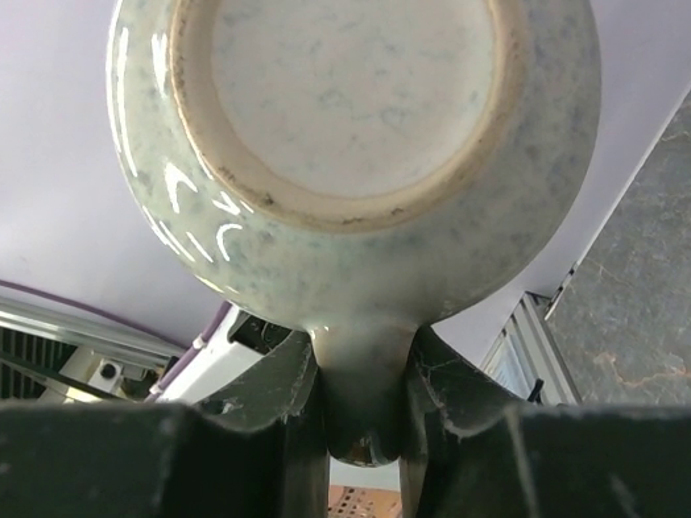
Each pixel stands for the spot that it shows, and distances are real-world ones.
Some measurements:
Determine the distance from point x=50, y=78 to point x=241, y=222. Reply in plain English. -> 68.1 centimetres or so.
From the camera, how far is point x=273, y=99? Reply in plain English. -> The depth is 7.7 centimetres.
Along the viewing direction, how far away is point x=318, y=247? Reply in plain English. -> Roughly 8.0 centimetres from the viewpoint.
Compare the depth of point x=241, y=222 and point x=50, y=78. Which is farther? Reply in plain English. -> Point x=50, y=78 is deeper.
